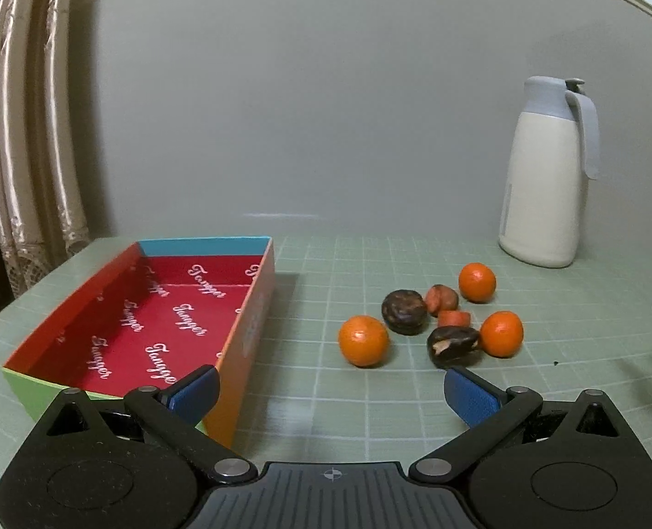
Need the farther of the spot at x=119, y=354 and the spot at x=548, y=75 from the camera. Answer in a sentence.
Depth comparison of the spot at x=119, y=354 and the spot at x=548, y=75: the farther is the spot at x=548, y=75.

Would you say the spot at x=89, y=97 sits under 34 cm away from the camera? Write 1 for yes and 0 for no.
0

Hey, which is nearer the camera, the spot at x=376, y=296 or the spot at x=325, y=62? Answer in a sentence.
In the comparison between the spot at x=376, y=296 and the spot at x=325, y=62, the closer to the camera is the spot at x=376, y=296.

For this image, determine the depth of the spot at x=341, y=428. Use centimeters. Answer in a sentence.
Judging by eye, the spot at x=341, y=428 is 19.9 cm from the camera.

How far is the spot at x=471, y=59 located from the spot at x=548, y=75? Use centimeters. Answer in a sentence.
The spot at x=548, y=75 lies at a distance from the spot at x=471, y=59 of about 14.1 cm.

What's the depth to the spot at x=471, y=59? Use centimeters. Answer in a sentence.
The camera's distance to the spot at x=471, y=59 comes out to 42.8 cm.

